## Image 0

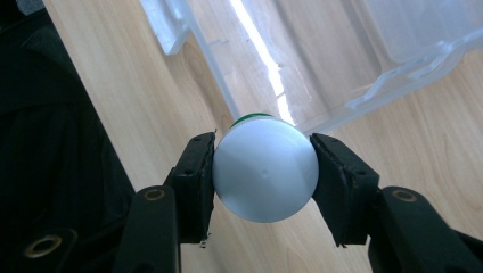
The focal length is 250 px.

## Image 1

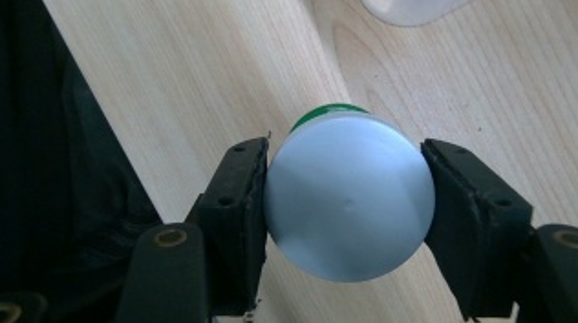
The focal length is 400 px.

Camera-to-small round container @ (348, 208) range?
85 millimetres
